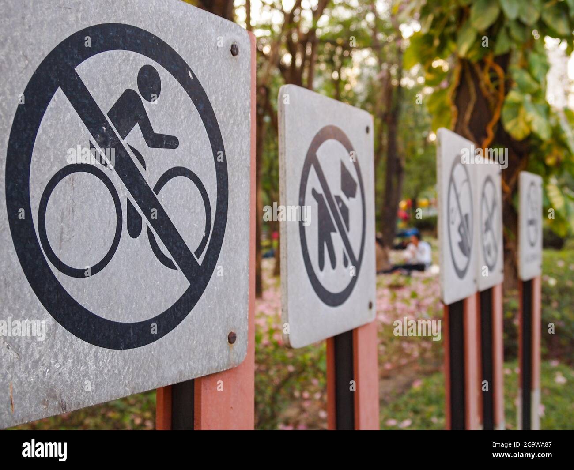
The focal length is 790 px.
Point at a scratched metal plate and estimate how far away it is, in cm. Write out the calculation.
Location: (331, 218)
Edge pixels: (322, 96), (326, 337)
Size in the image = √((326 - 322)² + (337 - 96)²) = 241 px
Real size ≈ 45.3 cm
Distance from the camera = focal length × real size / size in the image = 790 × 45.3 / 241 = 148.5 cm
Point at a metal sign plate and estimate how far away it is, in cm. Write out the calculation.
Location: (455, 218)
Edge pixels: (452, 132), (459, 299)
Size in the image = √((459 - 452)² + (299 - 132)²) = 167 px
Real size ≈ 44.7 cm
Distance from the camera = focal length × real size / size in the image = 790 × 44.7 / 167 = 211.5 cm
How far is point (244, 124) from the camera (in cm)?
127.2
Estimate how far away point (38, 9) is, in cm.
101.7
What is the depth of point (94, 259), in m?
1.067
